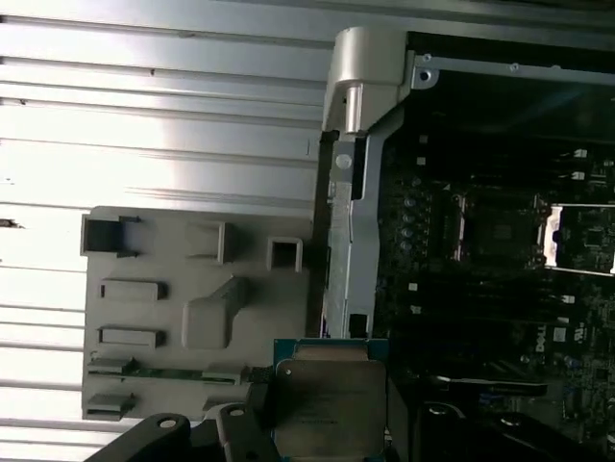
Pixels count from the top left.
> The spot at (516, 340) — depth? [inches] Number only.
14.5
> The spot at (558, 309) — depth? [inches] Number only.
14.2
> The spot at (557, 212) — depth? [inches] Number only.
13.9
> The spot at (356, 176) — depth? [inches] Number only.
8.9
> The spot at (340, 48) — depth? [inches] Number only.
8.5
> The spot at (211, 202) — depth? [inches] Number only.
14.7
